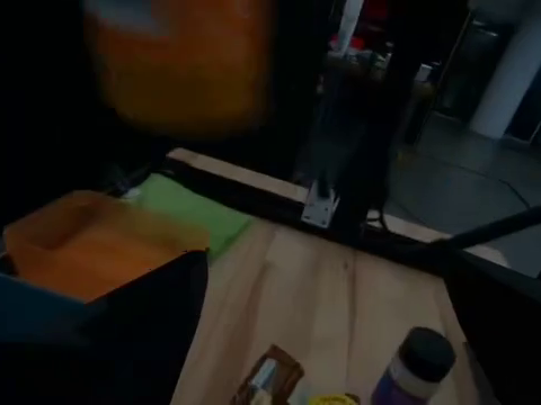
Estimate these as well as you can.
Judging by eye, the spot at pixel (493, 159) is 4.88 metres from the camera.
The picture puts the spot at pixel (435, 196) at a depth of 3.29 metres.
Judging by eye, the spot at pixel (277, 385) is 0.36 metres from the camera.
The 3D distance between the spot at pixel (435, 196) and the spot at pixel (441, 212) comes to 0.33 metres.
The spot at pixel (315, 295) sits 0.52 metres from the camera.
Between the spot at pixel (360, 78) and the spot at pixel (441, 212), the lens is nearest to the spot at pixel (360, 78).
